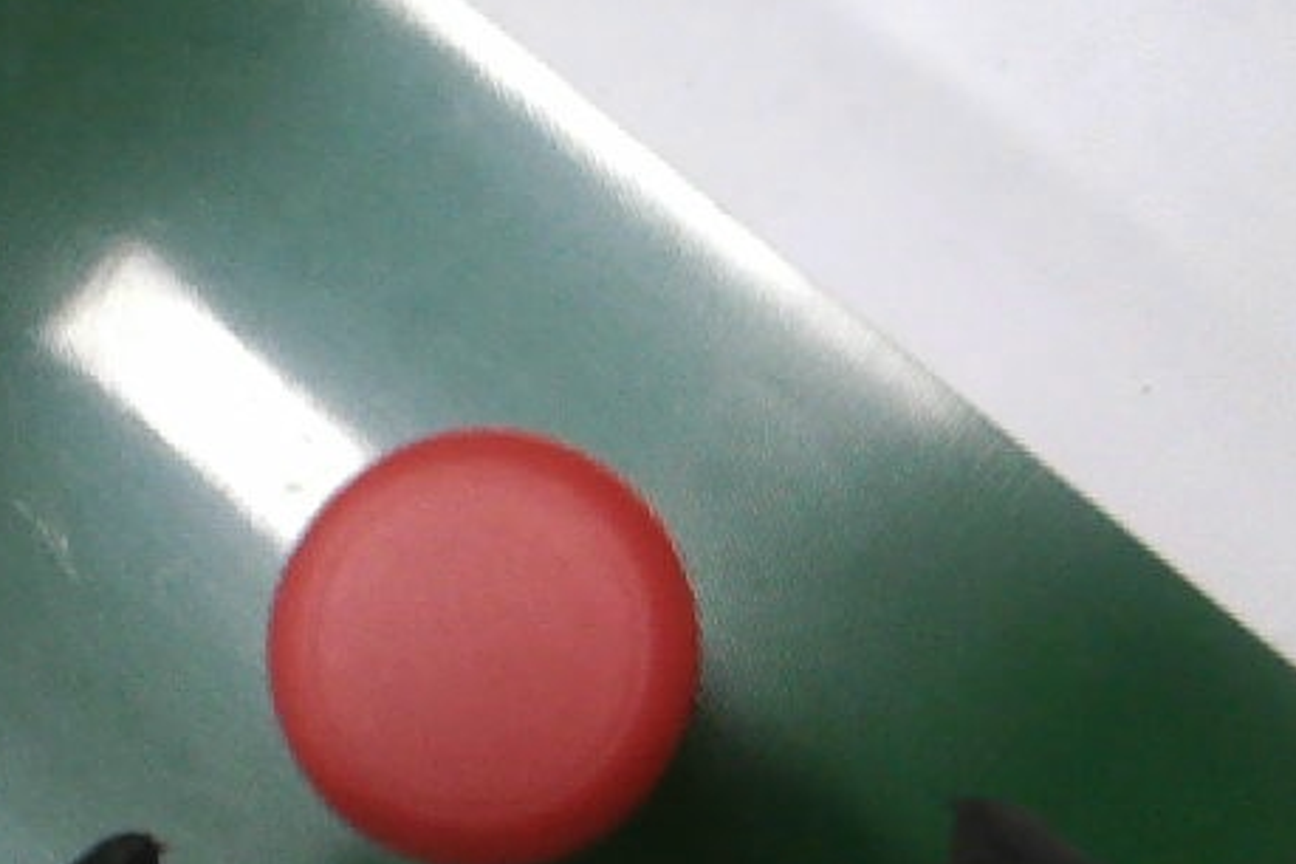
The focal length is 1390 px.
(1) To pick up the red button, how wide is it across?
A) 3.6 centimetres
B) 1.6 centimetres
C) 2.4 centimetres
D) 5.4 centimetres
Solution: A
(2) i need the depth for the red button
A) 11.5 centimetres
B) 20.8 centimetres
Solution: A
